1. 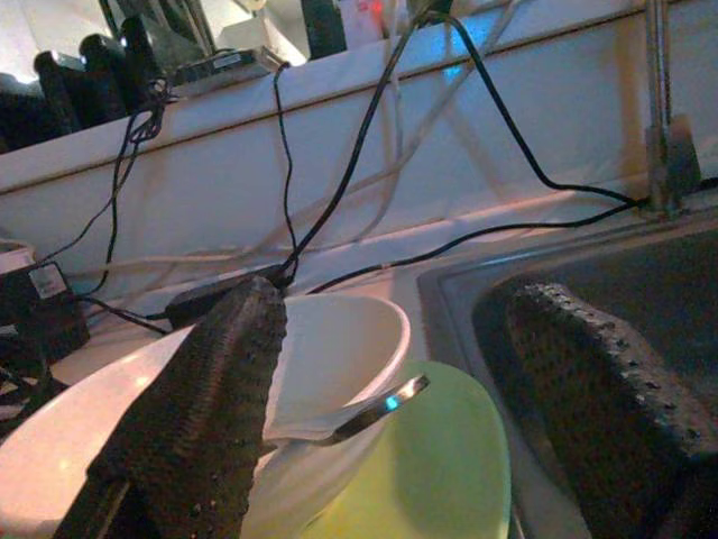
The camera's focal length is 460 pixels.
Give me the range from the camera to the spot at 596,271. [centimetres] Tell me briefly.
42.4 cm, roughly.

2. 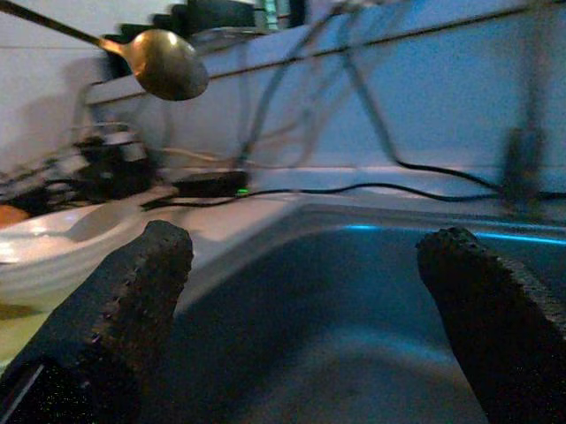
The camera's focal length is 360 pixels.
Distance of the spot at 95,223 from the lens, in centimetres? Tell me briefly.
Roughly 38.9 cm from the viewpoint.

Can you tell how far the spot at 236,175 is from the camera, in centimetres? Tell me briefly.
The spot at 236,175 sits about 60.2 cm away.

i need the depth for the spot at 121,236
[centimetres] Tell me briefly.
Depth: 31.4 cm.

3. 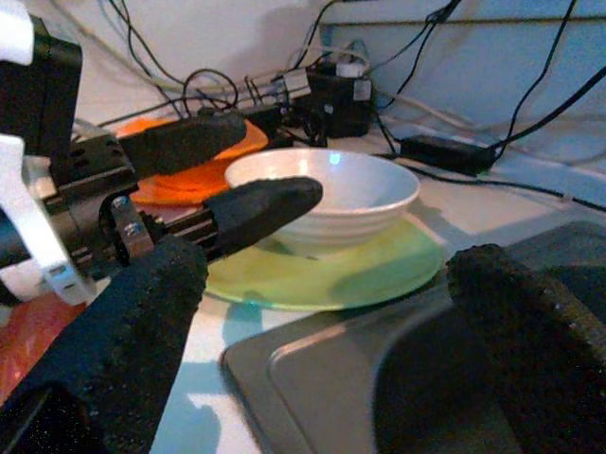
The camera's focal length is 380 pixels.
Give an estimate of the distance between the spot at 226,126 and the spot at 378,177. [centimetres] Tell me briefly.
Estimated: 18.0 cm.

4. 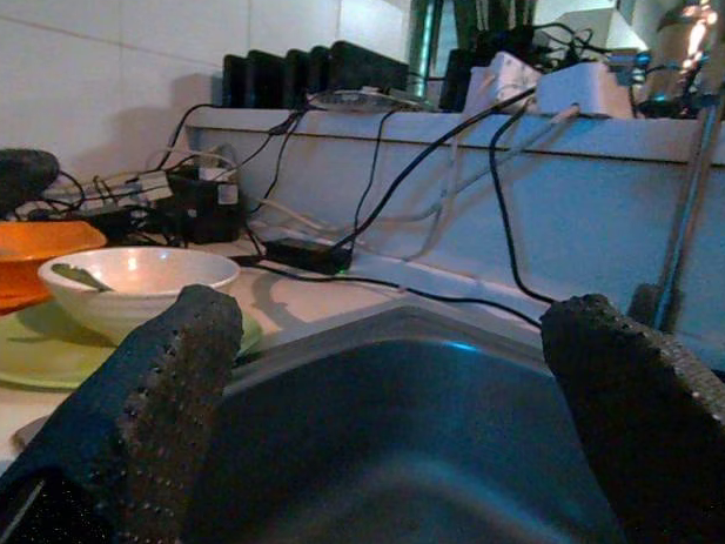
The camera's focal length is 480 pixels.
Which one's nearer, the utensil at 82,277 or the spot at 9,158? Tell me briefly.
The spot at 9,158, I think.

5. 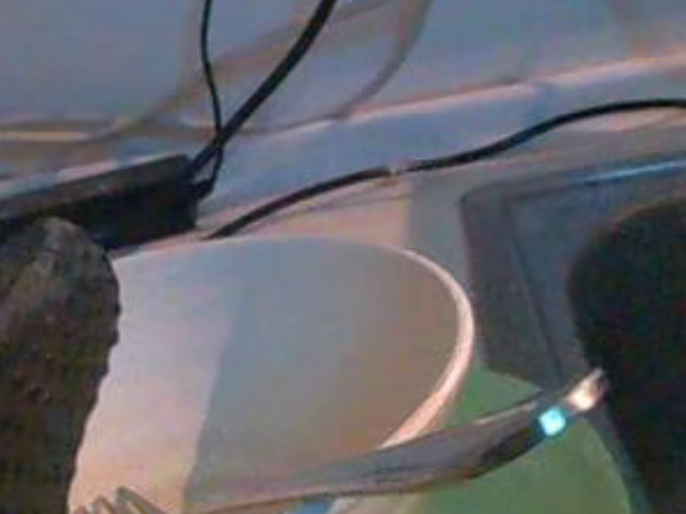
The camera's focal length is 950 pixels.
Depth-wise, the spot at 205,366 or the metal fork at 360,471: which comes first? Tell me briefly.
The metal fork at 360,471, by the look of it.

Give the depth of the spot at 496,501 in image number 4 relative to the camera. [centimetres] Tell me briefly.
I'd estimate 48.2 cm.

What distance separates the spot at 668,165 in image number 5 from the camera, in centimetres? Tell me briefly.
Maybe 46.7 cm.

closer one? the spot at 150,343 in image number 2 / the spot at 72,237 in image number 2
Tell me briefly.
It looks like the spot at 150,343 in image number 2 is nearer.

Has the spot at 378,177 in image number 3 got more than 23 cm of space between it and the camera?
yes

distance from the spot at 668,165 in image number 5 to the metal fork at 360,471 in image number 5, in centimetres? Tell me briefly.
Roughly 37.1 cm.

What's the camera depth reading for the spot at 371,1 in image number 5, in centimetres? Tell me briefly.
Around 50.9 cm.

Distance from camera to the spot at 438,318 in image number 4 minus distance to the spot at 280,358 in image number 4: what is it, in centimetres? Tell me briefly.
12.1 cm more distance.

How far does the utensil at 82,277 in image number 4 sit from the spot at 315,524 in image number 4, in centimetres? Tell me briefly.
Roughly 30.3 cm in a straight line.

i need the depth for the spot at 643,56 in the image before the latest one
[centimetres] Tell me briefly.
It's about 25.7 cm away.

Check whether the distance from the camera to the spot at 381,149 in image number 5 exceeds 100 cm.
no

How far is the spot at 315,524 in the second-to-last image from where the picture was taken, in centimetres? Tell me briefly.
I'd estimate 44.9 cm.

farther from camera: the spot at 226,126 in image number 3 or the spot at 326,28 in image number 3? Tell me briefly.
The spot at 326,28 in image number 3 is the farther one.

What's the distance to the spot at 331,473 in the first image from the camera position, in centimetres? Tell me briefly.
It's 15.0 cm away.

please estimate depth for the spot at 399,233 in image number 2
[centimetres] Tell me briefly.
The spot at 399,233 in image number 2 sits about 39.7 cm away.

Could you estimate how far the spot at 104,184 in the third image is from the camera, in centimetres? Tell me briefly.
Looks like 15.1 cm.

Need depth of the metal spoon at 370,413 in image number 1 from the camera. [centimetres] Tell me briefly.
It's about 12.6 cm away.

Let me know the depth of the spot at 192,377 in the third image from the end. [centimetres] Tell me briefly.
The spot at 192,377 in the third image from the end sits about 22.5 cm away.

